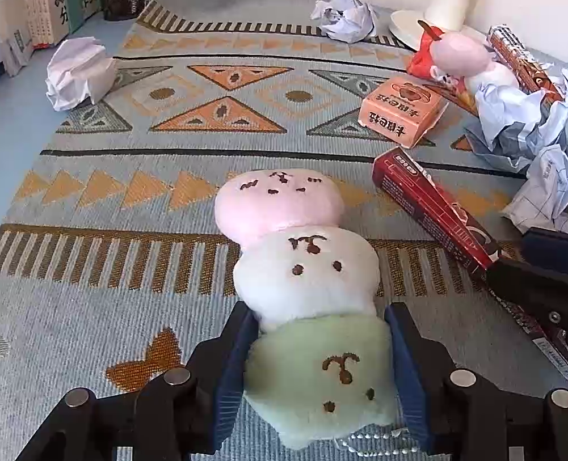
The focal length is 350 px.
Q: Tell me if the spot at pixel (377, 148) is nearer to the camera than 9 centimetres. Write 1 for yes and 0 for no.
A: 0
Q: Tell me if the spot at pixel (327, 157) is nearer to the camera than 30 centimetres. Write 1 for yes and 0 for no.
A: 1
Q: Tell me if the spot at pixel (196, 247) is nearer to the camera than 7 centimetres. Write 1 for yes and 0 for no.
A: 0
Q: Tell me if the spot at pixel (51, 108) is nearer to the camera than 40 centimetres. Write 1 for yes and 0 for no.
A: 1
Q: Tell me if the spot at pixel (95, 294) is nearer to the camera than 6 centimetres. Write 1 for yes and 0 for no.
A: 0
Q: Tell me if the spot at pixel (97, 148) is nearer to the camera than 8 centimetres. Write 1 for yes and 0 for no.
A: 0
